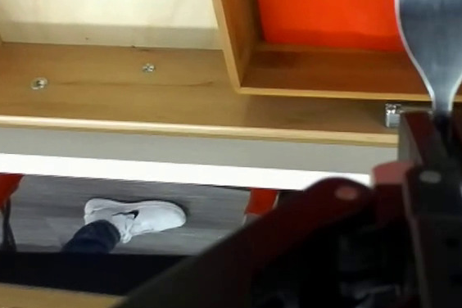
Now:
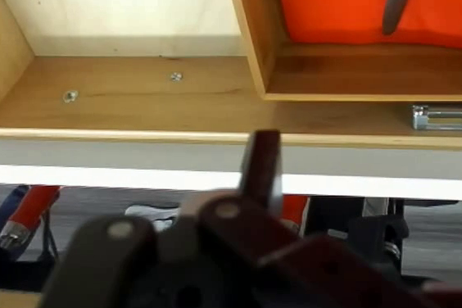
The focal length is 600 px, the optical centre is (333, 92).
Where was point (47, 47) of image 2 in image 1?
[16, 33]
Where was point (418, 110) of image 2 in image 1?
[390, 109]
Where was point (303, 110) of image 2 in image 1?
[277, 105]
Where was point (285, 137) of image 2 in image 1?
[258, 131]
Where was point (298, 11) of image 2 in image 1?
[275, 6]
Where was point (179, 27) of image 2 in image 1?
[154, 18]
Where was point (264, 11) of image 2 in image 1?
[241, 6]
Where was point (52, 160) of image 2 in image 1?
[18, 148]
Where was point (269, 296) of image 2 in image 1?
on the gripper
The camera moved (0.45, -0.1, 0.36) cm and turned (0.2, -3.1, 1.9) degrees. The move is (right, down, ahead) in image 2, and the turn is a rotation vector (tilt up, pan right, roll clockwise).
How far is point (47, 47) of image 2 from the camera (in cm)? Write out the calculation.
Same point in image 1: (16, 33)
Lens distortion: small
With the camera's turn undone = (16, 33) rotated by (-0.2, 3.1, -1.9) degrees = (55, 46)
Shift in x = 55 - 47 = 8 px, too small to triangulate
Depth by eye ~ 48.1 cm
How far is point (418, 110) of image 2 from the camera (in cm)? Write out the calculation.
Same point in image 1: (390, 109)
Lens distortion: small
With the camera's turn undone = (390, 109) rotated by (-0.2, 3.1, -1.9) degrees = (424, 109)
Shift in x = 424 - 418 = 6 px, too small to triangulate
Depth by eye ~ 37.5 cm
